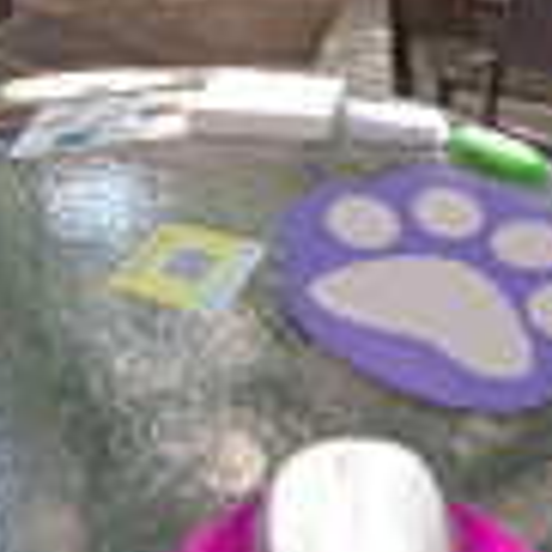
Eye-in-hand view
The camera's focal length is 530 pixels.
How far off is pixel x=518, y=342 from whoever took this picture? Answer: About 30.2 cm
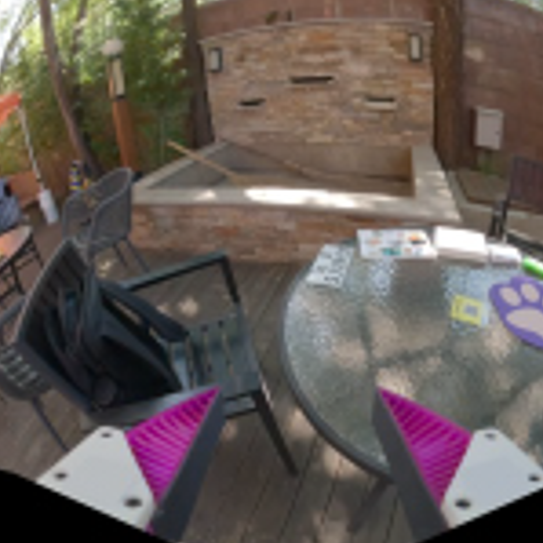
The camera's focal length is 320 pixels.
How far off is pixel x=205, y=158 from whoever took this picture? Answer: About 335.0 cm
